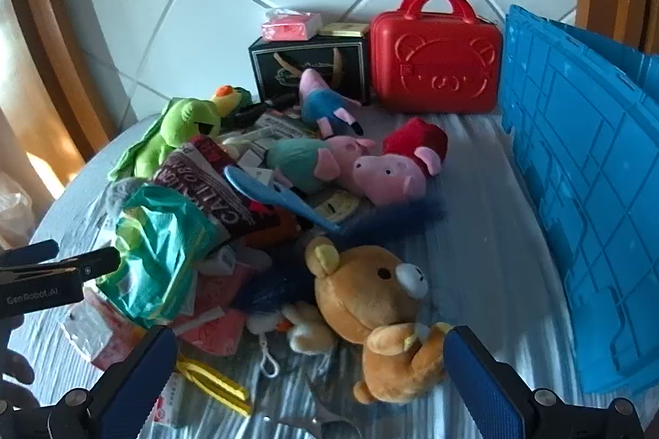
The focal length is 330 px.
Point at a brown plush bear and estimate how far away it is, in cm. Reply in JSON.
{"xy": [368, 292], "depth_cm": 29.9}
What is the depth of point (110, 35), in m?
0.717
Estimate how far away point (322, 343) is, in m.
0.349
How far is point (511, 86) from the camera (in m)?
0.445
